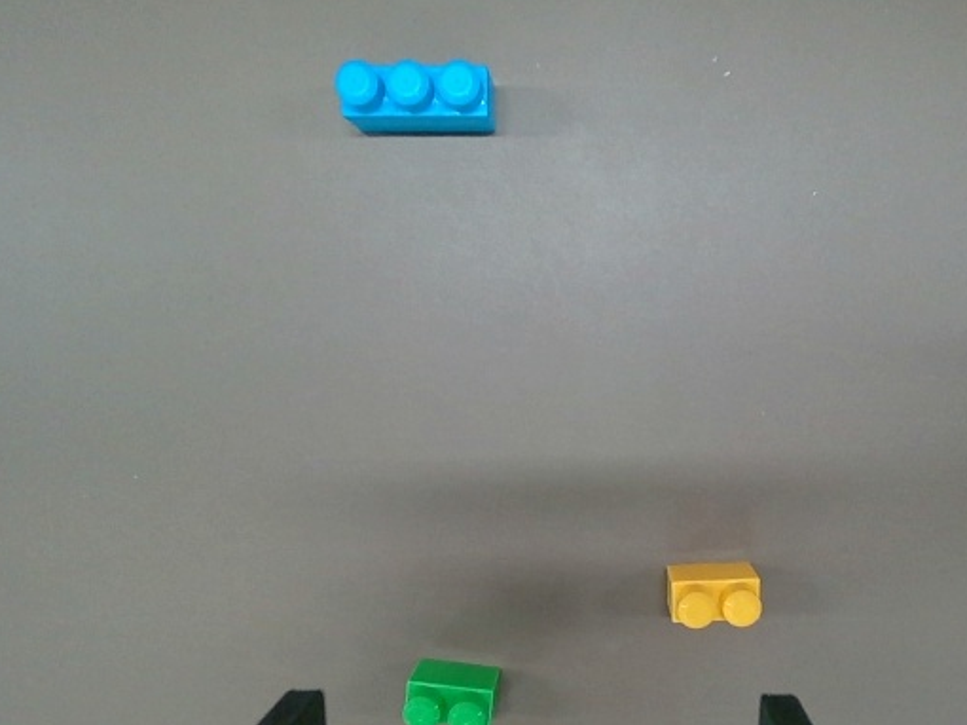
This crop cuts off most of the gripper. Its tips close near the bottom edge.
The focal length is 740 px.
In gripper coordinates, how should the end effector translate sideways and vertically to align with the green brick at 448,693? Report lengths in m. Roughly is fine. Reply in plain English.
To line the gripper up with the green brick at 448,693 in its own frame, it should move 0.09 meters left and 0.16 meters down.

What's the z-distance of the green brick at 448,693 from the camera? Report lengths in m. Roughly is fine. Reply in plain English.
The camera is separated from the green brick at 448,693 by 0.53 meters.

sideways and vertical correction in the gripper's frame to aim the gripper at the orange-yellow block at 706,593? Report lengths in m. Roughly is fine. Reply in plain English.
To center the orange-yellow block at 706,593 on the tool axis, the gripper moves 0.09 meters right and 0.08 meters down.

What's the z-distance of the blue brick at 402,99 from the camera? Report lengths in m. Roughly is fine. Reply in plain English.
The camera is separated from the blue brick at 402,99 by 0.46 meters.

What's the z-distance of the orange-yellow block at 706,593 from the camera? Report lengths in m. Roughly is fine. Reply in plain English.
The camera is separated from the orange-yellow block at 706,593 by 0.51 meters.

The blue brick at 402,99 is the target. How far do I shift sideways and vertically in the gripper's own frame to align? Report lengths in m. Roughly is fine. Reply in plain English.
The sideways and vertical offset from the gripper's axis to the blue brick at 402,99 is 0.11 meters left and 0.24 meters up.

